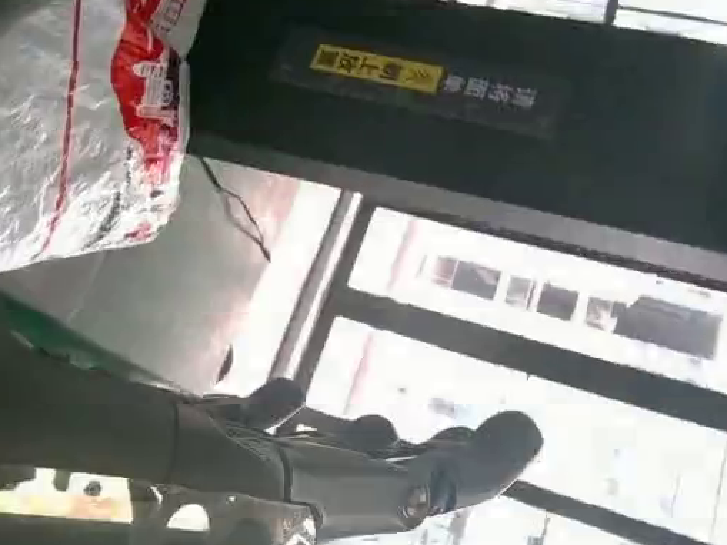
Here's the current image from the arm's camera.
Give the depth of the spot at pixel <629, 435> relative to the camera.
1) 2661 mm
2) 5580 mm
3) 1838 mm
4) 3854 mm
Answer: 3)
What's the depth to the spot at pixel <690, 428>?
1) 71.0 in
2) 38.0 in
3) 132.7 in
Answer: 1)
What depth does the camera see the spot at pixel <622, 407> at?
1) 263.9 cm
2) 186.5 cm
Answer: 2)
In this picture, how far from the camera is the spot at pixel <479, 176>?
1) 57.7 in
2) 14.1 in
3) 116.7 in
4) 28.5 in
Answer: 2)
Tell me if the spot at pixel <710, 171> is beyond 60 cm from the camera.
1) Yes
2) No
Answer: 2)
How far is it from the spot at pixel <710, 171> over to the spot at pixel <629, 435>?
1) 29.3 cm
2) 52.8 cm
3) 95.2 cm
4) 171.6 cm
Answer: 4)
